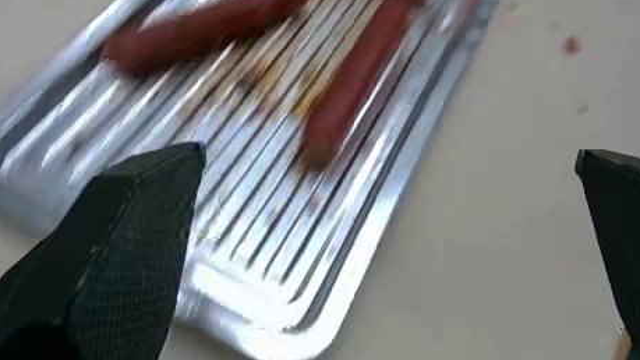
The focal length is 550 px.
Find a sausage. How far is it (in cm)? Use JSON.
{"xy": [141, 50], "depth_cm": 20.5}
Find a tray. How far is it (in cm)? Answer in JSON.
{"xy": [285, 237], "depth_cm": 18.6}
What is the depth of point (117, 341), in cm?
6.5
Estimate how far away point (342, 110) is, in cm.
20.9
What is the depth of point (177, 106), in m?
0.206
